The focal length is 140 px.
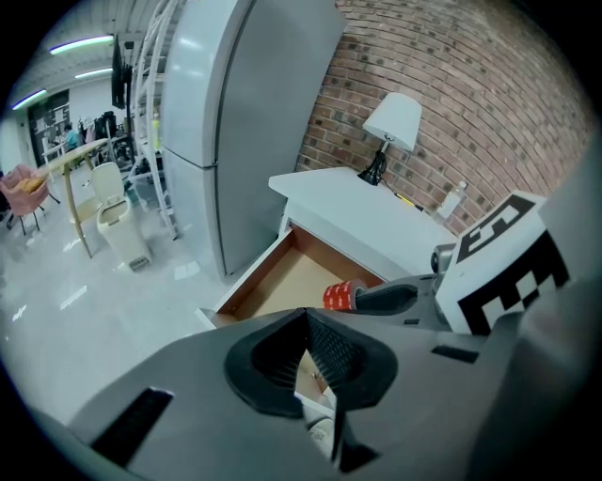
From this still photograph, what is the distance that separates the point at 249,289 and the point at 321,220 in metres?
0.253

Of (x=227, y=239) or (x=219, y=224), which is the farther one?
(x=227, y=239)

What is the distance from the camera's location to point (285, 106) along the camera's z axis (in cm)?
43.5

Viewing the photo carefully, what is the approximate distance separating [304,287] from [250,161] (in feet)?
1.603

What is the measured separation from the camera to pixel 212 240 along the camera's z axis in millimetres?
527

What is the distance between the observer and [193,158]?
0.332 m

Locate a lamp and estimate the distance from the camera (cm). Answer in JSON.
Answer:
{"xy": [390, 128], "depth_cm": 35.7}

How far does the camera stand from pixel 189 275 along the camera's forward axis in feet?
2.391

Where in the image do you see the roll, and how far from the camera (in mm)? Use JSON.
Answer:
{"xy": [344, 295], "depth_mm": 149}

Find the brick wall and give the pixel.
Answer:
(451, 85)

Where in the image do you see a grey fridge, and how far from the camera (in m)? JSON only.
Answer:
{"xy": [245, 113], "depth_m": 0.338}

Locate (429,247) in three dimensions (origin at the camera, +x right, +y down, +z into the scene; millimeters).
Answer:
(310, 27, 279)

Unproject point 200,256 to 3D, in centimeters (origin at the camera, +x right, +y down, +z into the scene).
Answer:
(-58.4, 11.1, 70.8)

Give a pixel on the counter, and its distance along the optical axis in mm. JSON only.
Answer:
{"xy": [376, 220], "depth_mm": 275}

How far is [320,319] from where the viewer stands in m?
0.083

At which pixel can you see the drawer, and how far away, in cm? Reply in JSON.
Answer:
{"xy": [281, 281], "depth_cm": 39.6}

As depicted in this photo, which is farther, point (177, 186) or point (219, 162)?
point (177, 186)

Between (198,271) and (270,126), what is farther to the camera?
(198,271)

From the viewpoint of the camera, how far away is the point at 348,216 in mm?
240

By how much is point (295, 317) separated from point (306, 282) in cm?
32.2

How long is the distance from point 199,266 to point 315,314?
984mm

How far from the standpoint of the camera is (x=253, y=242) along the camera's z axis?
0.858 meters

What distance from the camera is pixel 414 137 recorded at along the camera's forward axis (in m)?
0.373
